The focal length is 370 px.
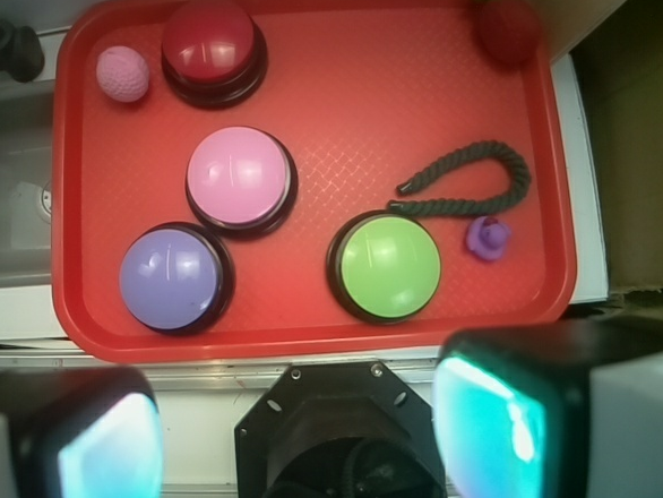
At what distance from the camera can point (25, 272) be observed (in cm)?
28.3

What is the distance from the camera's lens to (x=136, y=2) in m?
0.284

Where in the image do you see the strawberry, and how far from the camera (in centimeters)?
[507, 28], 29.9 centimeters

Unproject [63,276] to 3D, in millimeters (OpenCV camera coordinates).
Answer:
(-206, 21, 266)

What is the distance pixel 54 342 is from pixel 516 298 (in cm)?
37.8

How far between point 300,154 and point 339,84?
0.069 meters

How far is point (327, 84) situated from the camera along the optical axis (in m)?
0.308

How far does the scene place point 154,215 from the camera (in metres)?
0.286

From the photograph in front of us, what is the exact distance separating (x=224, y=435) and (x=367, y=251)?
0.182 m

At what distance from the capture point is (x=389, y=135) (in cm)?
31.0

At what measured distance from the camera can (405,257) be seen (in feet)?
0.875

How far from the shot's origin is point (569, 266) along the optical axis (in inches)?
11.74

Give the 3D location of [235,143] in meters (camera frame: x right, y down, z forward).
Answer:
(-0.068, -0.076, 0.264)

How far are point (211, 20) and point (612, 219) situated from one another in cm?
36.6

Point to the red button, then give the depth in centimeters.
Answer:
(213,49), 26.9 centimeters

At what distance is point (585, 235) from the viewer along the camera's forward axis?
1.051 feet
